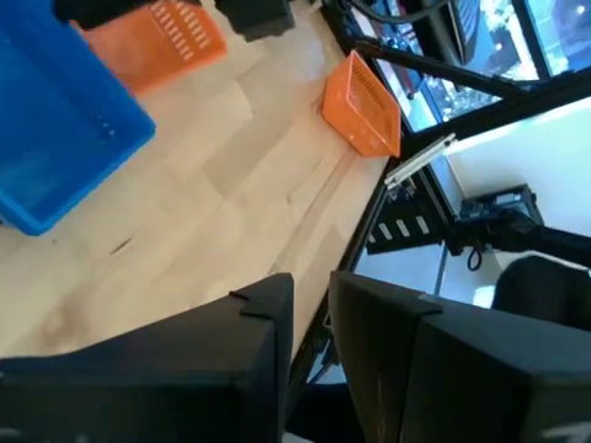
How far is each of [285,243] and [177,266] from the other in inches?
6.89

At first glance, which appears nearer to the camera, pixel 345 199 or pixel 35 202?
pixel 35 202

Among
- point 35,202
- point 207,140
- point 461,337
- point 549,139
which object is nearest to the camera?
point 461,337

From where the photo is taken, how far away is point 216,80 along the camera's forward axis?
48.4cm

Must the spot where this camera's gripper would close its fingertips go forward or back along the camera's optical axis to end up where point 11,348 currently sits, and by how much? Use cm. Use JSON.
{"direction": "forward", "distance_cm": 14.2}

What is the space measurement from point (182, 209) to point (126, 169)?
0.227 ft

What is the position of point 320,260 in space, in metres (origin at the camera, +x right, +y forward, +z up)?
(0.035, 0.579, -0.056)

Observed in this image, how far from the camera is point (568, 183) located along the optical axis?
2860mm

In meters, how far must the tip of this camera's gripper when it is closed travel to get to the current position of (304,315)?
0.419

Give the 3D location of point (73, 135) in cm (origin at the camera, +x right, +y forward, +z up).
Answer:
(-18.3, 31.5, 7.1)

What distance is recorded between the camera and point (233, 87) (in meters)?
0.508

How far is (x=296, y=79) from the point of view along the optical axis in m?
0.639

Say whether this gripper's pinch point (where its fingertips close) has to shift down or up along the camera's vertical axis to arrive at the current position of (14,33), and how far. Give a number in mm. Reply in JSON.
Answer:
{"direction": "up", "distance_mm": 163}

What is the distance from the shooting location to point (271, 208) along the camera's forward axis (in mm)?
516

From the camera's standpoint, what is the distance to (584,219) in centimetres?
292.6

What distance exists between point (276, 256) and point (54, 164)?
0.275m

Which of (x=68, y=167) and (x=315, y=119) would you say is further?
(x=315, y=119)

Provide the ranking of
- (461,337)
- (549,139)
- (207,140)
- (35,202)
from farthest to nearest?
1. (549,139)
2. (207,140)
3. (35,202)
4. (461,337)

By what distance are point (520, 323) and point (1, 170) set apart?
32.2 centimetres

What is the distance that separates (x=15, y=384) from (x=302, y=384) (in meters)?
0.464

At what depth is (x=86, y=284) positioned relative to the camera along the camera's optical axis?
30.2cm

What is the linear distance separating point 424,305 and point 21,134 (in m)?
0.323

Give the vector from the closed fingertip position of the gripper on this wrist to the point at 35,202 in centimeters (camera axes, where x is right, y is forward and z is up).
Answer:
(-19.5, 17.0, 3.4)

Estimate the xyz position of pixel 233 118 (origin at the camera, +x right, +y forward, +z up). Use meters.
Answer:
(-0.079, 0.494, 0.128)

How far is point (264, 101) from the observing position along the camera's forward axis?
1.824ft

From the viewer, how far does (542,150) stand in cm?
283.8
